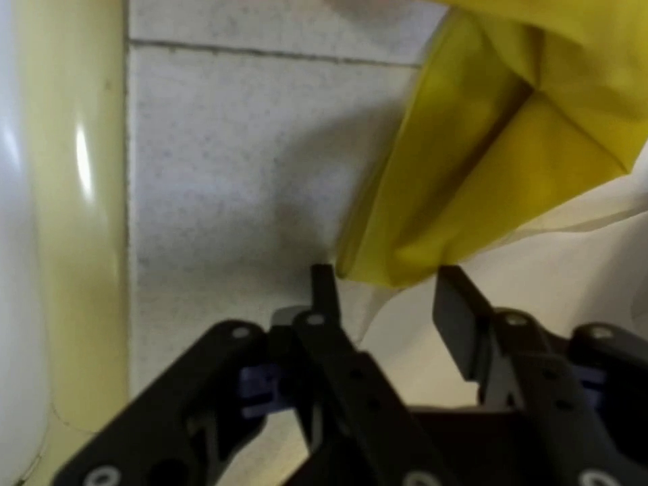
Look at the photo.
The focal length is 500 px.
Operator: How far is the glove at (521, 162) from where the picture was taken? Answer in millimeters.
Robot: 170 mm
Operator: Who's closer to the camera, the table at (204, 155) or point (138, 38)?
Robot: Point (138, 38)
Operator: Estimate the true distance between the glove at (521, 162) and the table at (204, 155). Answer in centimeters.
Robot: 10.6 cm
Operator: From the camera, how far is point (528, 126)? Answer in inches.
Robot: 6.6 in
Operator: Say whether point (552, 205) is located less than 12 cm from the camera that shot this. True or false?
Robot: False
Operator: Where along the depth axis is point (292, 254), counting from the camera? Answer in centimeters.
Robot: 16.3 cm
